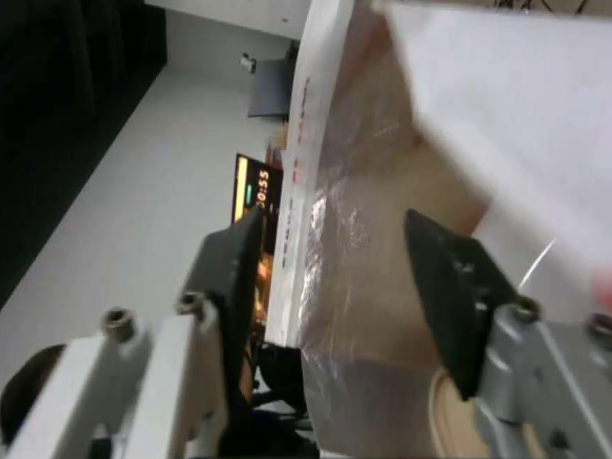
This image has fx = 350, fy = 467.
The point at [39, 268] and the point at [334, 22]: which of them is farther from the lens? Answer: the point at [39, 268]
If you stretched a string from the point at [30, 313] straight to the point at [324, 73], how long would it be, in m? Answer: 3.42 meters
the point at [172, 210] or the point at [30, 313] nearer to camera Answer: the point at [30, 313]
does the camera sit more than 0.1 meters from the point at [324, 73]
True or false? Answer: true
